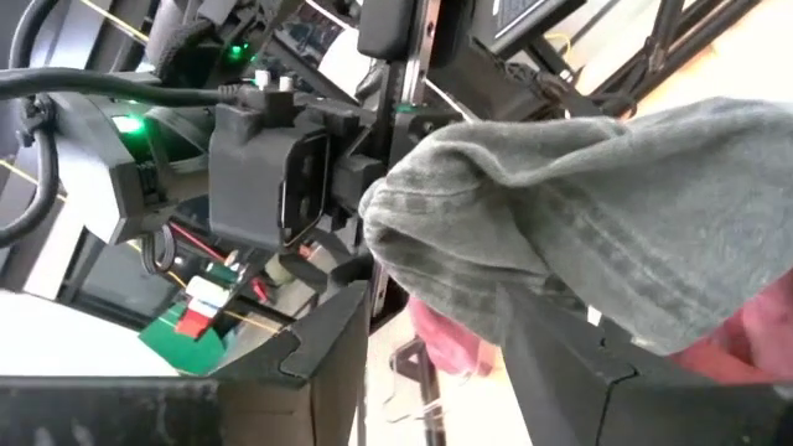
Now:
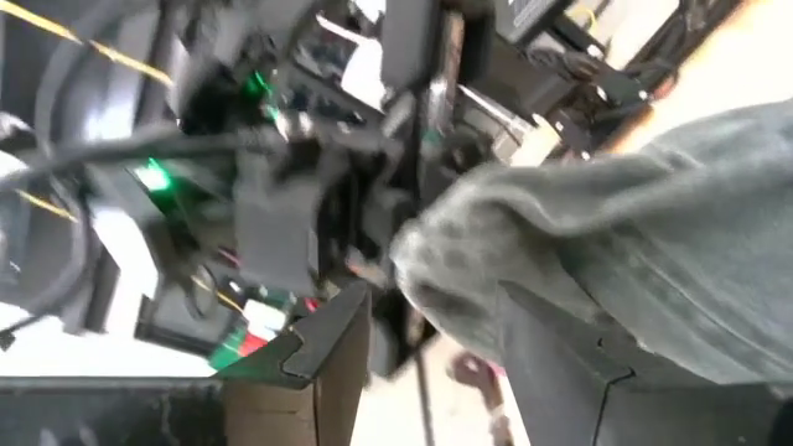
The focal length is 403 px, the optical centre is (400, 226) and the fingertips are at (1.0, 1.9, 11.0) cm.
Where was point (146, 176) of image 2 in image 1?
[121, 122]
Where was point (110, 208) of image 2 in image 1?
[78, 148]
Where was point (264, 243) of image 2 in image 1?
[236, 194]
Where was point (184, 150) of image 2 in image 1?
[162, 94]
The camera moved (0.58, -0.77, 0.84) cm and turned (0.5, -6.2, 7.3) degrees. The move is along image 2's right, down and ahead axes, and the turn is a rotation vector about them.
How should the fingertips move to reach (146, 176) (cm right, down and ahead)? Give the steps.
Match in image 1: (121, 122)
Lens distortion: small, but the shift is too small to rely on once the turn is undone
Estimated depth ~ 17.8 cm
Right of the camera = (x - centre x) * depth / focal length = (146 - 400) * 17.8 / 403 = -11.2 cm
Down from the camera = (y - centre y) * depth / focal length = (176 - 226) * 17.8 / 403 = -2.2 cm
From the fingertips = (right, down, depth) - fingertips = (-11.2, -2.2, 17.8) - (1.0, 1.9, 11.0) = (-12.2, -4.1, 6.8) cm
Between the fingers? no
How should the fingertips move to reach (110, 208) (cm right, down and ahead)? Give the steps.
Match in image 1: (78, 148)
Lens distortion: small
Corrected for the turn = (78, 148) rotated by (-0.5, 6.2, -7.3) degrees = (138, 193)
Parallax in x = 138 - 110 = 28 px
Pixels from centre = 138 - 400 = -262 px
Depth = (focal length * move right - pixels from centre * move ahead) / parallax = (403 * 0.58 - (-262) * 0.84) / 28 = (233.74 - (-220.08)) / 28 = 453.82 / 28 = 16.2 cm
Right of the camera = (x - centre x) * depth / focal length = (110 - 400) * 16.2 / 403 = -11.7 cm
Down from the camera = (y - centre y) * depth / focal length = (208 - 226) * 16.2 / 403 = -0.7 cm
From the fingertips = (right, down, depth) - fingertips = (-11.7, -0.7, 16.2) - (1.0, 1.9, 11.0) = (-12.7, -2.6, 5.2) cm
Between the fingers? no
